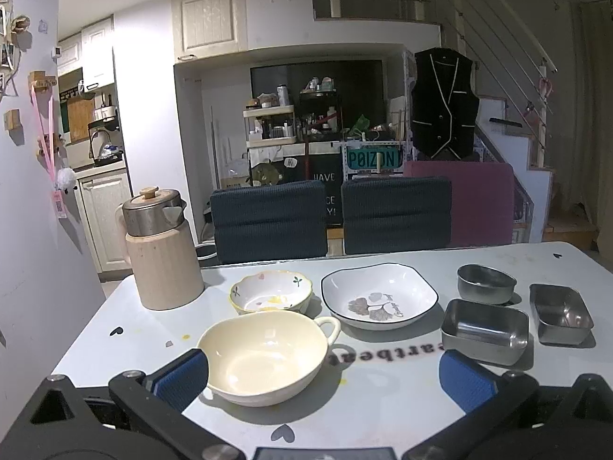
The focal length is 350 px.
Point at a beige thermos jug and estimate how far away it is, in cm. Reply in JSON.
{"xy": [161, 250], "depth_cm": 58.0}
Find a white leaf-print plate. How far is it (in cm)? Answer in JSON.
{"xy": [379, 302], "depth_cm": 59.8}
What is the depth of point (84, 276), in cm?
105.8
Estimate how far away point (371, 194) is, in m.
1.075
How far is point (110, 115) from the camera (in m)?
1.841
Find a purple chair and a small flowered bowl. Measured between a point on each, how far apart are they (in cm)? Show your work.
Purple chair: at (480, 203), depth ≈ 196.7 cm
Small flowered bowl: at (272, 295), depth ≈ 64.1 cm
Offset across the image ≈ 114.2 cm
Depth offset = 196.7 - 64.1 = 132.6 cm
Total distance = √(offset across the image² + depth offset²) = √(114.2² + 132.6²) = 175.0 cm
